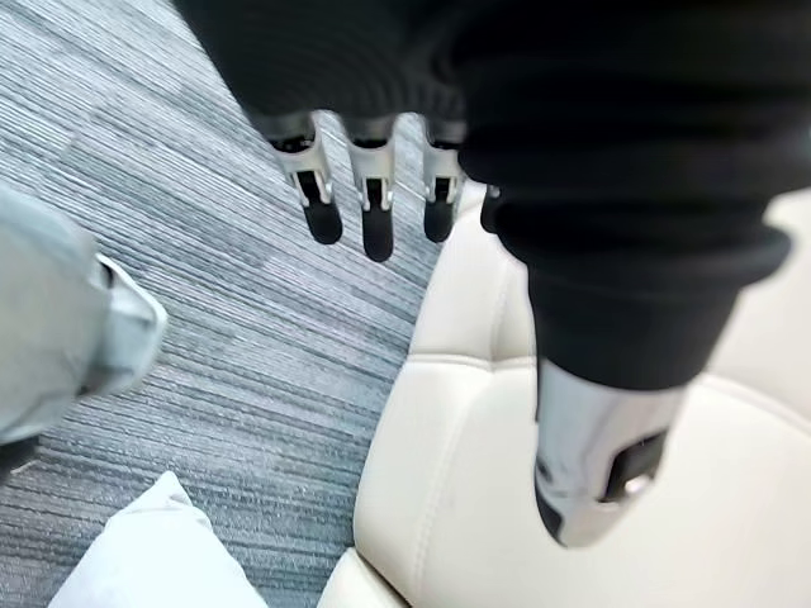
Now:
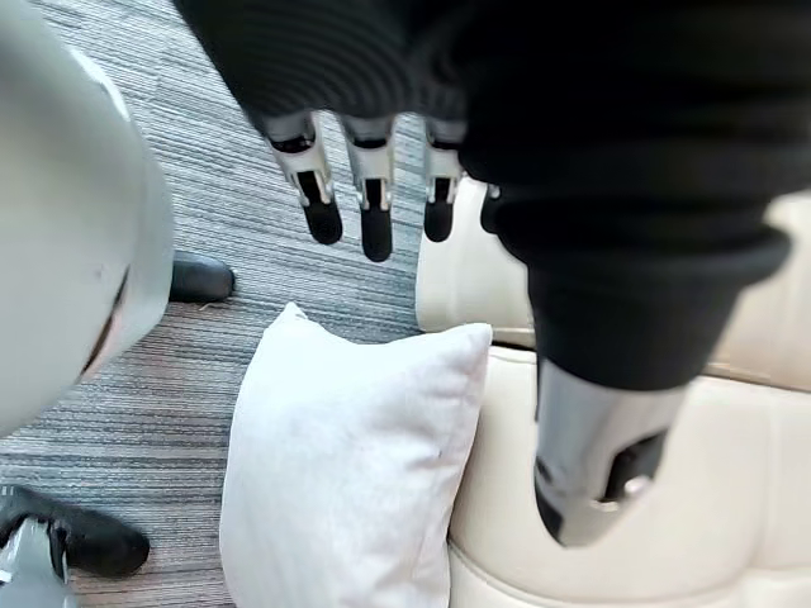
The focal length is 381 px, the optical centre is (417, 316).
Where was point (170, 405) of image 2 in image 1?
out of view
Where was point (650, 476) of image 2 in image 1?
on the gripper
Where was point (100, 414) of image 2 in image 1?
out of view
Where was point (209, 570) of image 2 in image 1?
out of view
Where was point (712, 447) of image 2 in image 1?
out of view
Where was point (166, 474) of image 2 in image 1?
out of view
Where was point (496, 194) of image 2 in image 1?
on the gripper
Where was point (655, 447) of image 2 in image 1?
on the gripper
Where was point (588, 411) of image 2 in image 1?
on the gripper
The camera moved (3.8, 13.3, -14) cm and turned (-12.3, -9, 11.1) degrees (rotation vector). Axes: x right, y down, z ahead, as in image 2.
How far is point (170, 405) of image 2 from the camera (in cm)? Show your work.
Match in image 1: out of view, so can't triangulate
Estimated depth ≈ 51.3 cm
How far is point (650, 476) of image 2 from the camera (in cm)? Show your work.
Match in image 1: it moves with the camera, so can't triangulate
Estimated depth ≈ 8.1 cm
